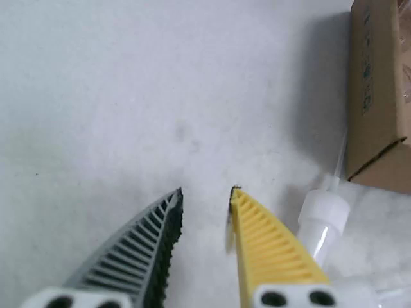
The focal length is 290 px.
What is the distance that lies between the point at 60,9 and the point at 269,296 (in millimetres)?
288

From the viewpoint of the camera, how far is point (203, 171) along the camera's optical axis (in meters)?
0.191

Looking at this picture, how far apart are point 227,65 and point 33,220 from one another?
17.5cm

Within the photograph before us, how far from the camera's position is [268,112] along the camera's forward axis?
215 millimetres

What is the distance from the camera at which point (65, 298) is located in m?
0.073

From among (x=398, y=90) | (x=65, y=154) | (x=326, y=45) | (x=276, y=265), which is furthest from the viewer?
(x=326, y=45)

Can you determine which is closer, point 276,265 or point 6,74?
point 276,265

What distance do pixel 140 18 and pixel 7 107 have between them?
0.129 metres

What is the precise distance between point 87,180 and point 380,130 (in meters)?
0.173

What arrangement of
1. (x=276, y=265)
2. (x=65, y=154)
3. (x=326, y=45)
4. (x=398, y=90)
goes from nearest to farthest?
(x=276, y=265) < (x=398, y=90) < (x=65, y=154) < (x=326, y=45)

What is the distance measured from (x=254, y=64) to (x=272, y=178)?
0.331ft

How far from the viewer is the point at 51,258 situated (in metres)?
0.163

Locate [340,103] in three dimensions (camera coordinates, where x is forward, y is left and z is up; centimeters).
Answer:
(22.0, -10.2, 3.9)

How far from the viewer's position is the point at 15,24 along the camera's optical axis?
0.250 m

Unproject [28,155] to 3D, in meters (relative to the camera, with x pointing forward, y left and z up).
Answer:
(0.191, 0.117, 0.000)

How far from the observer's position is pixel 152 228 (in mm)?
108

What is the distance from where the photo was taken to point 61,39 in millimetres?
239

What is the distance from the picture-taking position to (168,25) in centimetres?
25.2

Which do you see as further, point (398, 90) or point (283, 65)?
point (283, 65)

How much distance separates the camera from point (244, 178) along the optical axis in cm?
19.0

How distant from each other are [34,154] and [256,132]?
0.150m

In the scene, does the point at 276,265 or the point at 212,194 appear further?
the point at 212,194

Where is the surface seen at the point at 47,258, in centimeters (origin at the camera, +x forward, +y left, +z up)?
(16.3, 8.9, -5.8)
